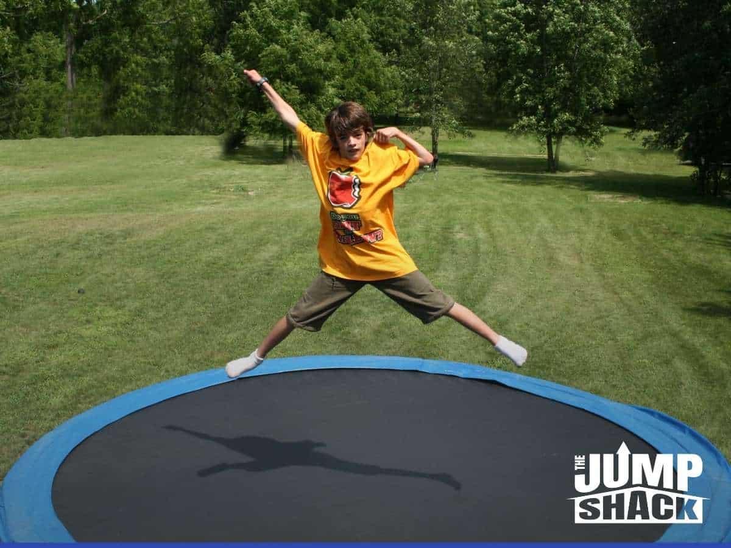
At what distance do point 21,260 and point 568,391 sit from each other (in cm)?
665

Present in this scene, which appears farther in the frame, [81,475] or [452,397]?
[452,397]

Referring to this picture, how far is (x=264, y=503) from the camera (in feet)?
11.2

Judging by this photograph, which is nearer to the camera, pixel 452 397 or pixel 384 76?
pixel 452 397

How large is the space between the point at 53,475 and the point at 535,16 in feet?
63.6

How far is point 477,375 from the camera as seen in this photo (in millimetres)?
5082

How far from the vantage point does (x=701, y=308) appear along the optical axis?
7.57m

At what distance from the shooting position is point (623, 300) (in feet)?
25.7

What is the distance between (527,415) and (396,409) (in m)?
0.73

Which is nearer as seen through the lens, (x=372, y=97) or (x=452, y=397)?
(x=452, y=397)

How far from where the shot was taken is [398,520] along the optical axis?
3268 millimetres

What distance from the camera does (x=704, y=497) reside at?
346cm

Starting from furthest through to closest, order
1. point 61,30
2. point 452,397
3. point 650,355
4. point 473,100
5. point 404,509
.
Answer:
point 61,30
point 473,100
point 650,355
point 452,397
point 404,509

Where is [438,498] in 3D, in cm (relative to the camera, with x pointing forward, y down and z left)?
(349, 97, -31)

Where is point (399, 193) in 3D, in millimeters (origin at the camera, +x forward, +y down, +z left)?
(15492, -1538, -661)

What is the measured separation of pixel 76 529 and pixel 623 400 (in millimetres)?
3413

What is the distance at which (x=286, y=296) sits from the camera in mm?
7785

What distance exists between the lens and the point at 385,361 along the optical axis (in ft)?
17.5

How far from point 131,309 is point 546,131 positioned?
15.3m

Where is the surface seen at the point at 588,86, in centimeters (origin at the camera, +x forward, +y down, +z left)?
(1988, -463, -550)

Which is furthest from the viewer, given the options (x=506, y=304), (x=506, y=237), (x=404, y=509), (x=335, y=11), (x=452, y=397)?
(x=335, y=11)

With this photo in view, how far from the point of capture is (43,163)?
785 inches

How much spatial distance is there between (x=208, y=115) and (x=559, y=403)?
24011mm
